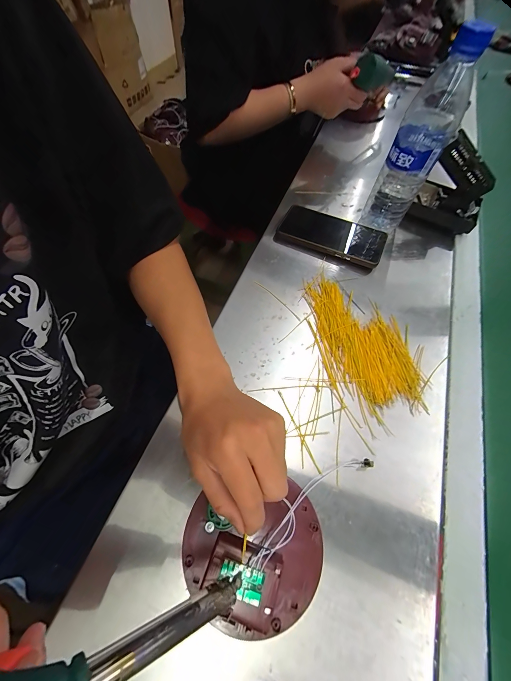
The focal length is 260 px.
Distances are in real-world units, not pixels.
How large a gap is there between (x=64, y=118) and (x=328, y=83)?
1.812 feet

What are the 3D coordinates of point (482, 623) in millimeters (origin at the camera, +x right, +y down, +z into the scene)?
(188, 235, 219)

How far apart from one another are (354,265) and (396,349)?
5.77 inches

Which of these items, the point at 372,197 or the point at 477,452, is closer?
the point at 477,452

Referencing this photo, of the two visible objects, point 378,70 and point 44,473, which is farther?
point 378,70

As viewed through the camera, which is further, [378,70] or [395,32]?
[395,32]

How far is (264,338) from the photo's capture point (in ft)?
1.111

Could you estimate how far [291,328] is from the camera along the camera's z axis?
34.9 cm

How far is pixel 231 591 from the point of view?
17.4cm

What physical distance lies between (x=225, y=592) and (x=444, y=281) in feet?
1.454

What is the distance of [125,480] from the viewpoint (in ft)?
1.238

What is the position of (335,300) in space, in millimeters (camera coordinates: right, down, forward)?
(109, -55, 363)

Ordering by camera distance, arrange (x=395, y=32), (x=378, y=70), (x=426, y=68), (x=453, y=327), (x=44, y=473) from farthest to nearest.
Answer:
(x=395, y=32), (x=426, y=68), (x=378, y=70), (x=453, y=327), (x=44, y=473)

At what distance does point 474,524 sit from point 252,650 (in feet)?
0.769

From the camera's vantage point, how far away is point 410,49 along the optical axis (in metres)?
0.753

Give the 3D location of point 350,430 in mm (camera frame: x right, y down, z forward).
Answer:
(104, 99, 290)

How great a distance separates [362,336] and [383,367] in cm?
4.5

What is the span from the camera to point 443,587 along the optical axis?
23.3 cm

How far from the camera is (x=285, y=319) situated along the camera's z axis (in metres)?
0.357

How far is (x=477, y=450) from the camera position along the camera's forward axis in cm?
28.6

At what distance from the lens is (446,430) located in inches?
11.78

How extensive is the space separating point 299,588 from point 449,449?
0.207 metres

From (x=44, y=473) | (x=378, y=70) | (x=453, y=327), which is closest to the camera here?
(x=44, y=473)
